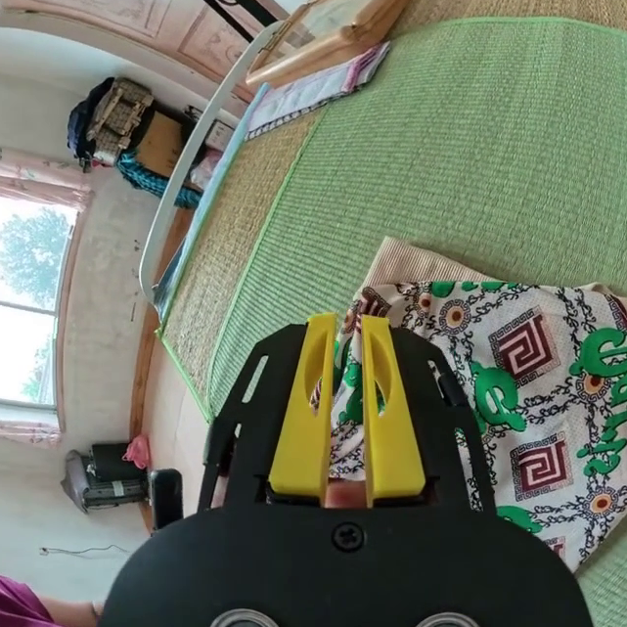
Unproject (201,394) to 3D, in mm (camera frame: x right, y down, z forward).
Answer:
(-205, 143, 466)

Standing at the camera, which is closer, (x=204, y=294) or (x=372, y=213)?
(x=372, y=213)

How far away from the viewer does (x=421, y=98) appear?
26.1 cm

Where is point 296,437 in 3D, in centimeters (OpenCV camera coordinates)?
(-0.5, 3.3, 6.9)

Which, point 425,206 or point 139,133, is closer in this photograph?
point 425,206

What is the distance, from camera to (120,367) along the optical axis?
272.5 cm

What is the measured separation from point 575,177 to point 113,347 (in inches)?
138.12

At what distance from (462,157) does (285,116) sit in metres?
0.401

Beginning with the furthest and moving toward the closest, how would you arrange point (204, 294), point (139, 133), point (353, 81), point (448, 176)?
point (139, 133) → point (204, 294) → point (353, 81) → point (448, 176)

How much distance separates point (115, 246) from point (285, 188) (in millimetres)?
2753

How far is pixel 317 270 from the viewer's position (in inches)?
12.77

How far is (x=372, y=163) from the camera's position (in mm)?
296

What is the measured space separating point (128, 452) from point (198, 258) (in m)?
3.395

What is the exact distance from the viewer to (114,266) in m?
2.388

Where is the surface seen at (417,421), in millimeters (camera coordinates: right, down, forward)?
(29, 31, 71)

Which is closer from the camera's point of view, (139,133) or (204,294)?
(204,294)

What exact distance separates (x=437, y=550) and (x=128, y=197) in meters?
3.083

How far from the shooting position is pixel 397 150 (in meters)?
0.274

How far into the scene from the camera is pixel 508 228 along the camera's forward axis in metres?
0.179

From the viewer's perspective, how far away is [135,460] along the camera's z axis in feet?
8.617

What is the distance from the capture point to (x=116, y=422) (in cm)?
284.7

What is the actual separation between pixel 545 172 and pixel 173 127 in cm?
235.3

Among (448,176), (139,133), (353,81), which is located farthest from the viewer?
(139,133)
